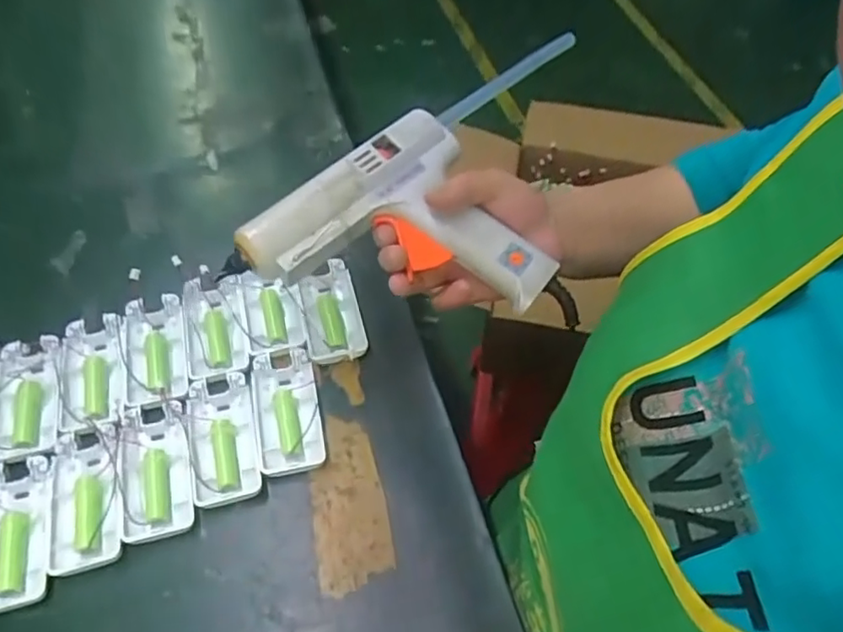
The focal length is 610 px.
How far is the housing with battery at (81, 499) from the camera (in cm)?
41.3
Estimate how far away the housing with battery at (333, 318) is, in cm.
49.7
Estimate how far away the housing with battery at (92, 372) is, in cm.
46.9
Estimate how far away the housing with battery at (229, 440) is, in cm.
44.1
